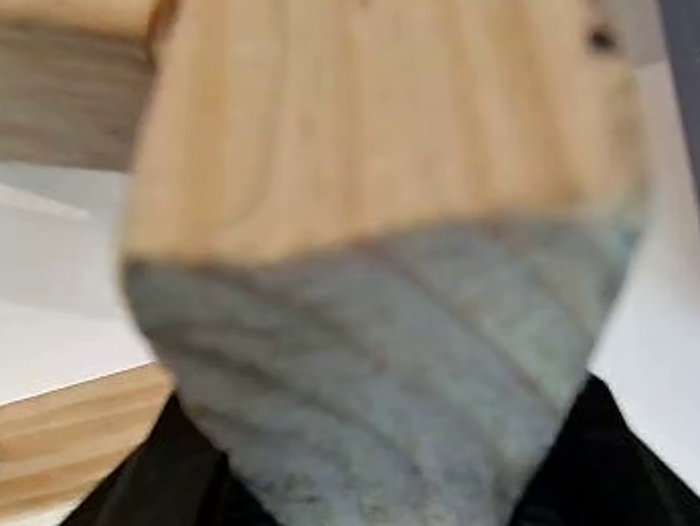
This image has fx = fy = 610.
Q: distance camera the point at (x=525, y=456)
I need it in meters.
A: 0.06
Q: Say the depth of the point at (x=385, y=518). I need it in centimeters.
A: 7
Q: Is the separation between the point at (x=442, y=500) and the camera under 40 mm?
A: Nope.
